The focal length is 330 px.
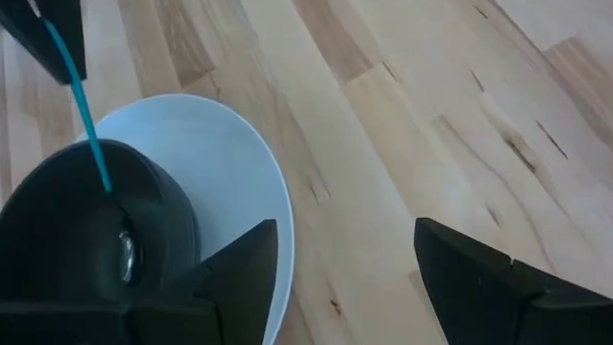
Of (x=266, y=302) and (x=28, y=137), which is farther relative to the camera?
(x=28, y=137)

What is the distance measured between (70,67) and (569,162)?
0.286 meters

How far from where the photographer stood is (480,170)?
21.4 centimetres

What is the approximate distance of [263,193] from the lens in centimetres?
25.4

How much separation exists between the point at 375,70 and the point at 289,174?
0.347ft

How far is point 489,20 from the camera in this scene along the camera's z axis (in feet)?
0.786

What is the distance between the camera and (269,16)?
30.9 cm

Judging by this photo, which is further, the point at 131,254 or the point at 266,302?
the point at 131,254

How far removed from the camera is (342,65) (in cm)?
27.0

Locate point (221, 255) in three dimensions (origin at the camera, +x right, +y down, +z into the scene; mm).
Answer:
(-20, 19, 78)

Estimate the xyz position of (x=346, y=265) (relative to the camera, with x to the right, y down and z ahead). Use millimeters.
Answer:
(27, 63, 225)

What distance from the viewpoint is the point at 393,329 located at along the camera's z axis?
20.5cm

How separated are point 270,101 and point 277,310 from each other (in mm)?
165

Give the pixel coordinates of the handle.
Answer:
(84,117)

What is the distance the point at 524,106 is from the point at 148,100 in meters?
0.294

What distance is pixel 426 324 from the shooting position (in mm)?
200

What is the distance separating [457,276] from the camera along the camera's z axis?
0.258 ft
